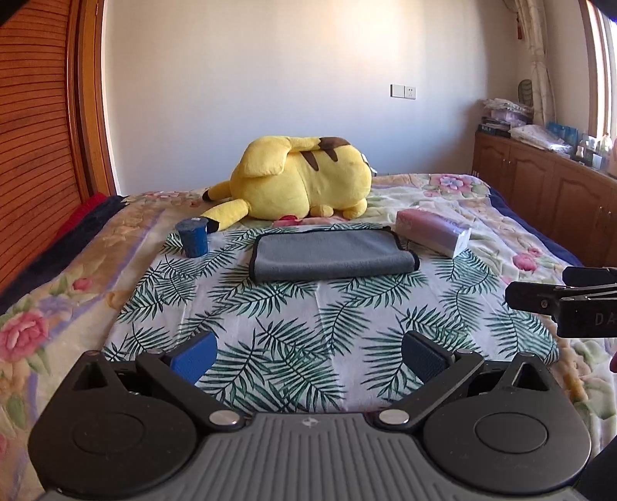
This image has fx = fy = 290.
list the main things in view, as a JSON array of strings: ["yellow plush toy", "grey mat with black edging", "blue cup", "pink box", "leaf-print sheet", "floral bedding", "wooden cabinets", "wall switch plate", "curtain", "black gripper"]
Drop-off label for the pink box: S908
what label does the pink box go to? The pink box goes to S908.
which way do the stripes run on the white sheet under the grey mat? That sheet doesn't have stripes, it has a green leaf print.
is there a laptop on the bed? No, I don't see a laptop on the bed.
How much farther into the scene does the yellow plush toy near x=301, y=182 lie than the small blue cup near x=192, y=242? 186 mm.
